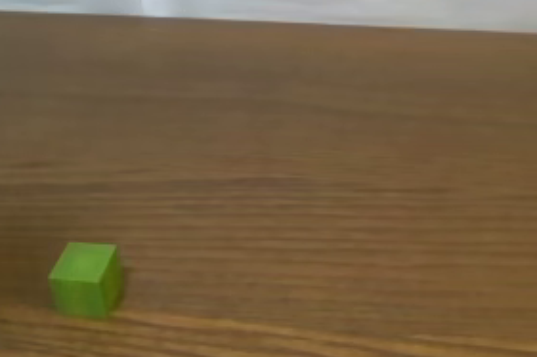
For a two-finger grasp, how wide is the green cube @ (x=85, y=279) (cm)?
3.7 centimetres

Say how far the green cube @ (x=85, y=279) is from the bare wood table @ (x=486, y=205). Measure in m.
0.243 metres

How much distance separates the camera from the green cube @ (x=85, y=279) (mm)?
305 millimetres

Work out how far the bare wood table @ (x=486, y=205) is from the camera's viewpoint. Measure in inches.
15.6 inches

